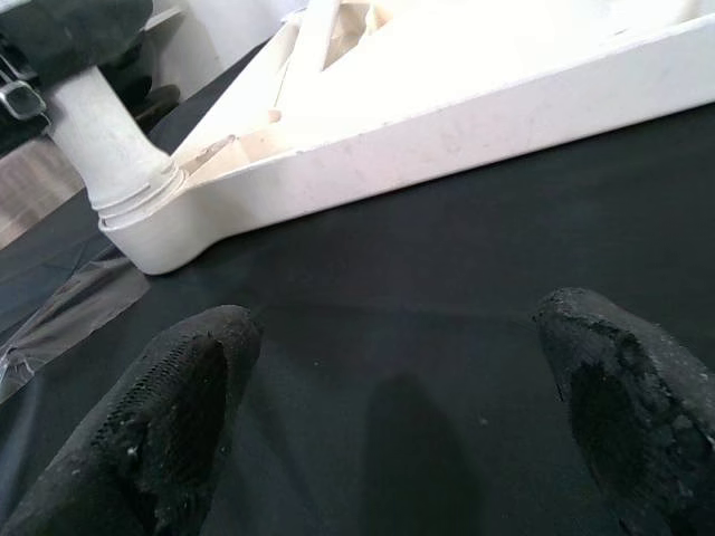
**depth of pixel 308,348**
It's about 0.174 m away.

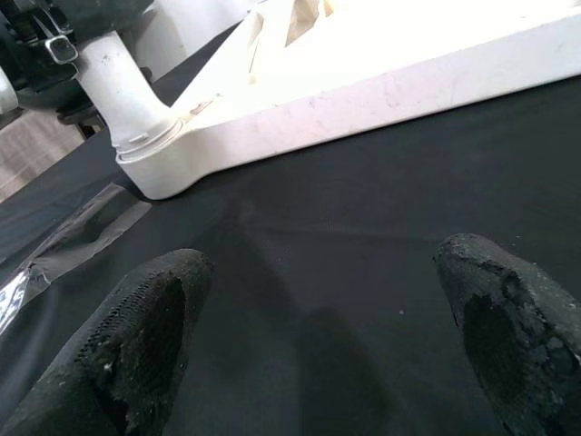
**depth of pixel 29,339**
It's about 0.207 m away.

